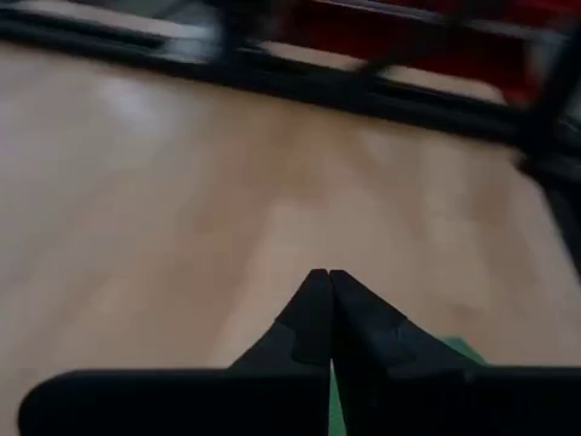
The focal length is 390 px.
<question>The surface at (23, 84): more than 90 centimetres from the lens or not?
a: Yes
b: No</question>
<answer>b</answer>
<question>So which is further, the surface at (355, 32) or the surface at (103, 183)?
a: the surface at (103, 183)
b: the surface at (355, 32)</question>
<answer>b</answer>
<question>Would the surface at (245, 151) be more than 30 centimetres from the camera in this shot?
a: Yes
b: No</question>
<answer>a</answer>
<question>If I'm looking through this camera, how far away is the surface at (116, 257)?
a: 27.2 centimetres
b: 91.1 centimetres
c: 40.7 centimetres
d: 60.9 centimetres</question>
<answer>a</answer>
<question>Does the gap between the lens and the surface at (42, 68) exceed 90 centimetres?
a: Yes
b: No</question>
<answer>b</answer>
